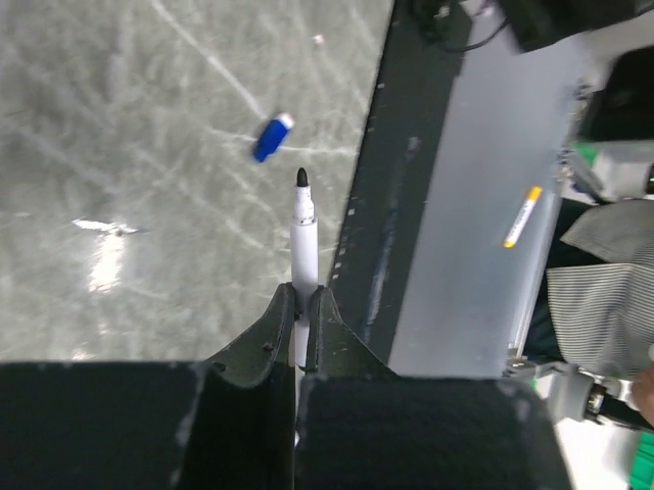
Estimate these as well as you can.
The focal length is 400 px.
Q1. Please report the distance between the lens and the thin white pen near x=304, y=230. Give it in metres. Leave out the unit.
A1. 0.13

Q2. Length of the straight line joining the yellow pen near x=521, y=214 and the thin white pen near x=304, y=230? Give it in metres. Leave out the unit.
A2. 0.61

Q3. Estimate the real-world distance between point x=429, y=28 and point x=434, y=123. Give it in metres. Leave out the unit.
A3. 0.09

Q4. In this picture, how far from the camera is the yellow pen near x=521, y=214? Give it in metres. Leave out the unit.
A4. 0.64

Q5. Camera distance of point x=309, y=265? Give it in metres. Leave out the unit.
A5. 0.13

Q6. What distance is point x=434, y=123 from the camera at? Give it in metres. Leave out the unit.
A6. 0.44

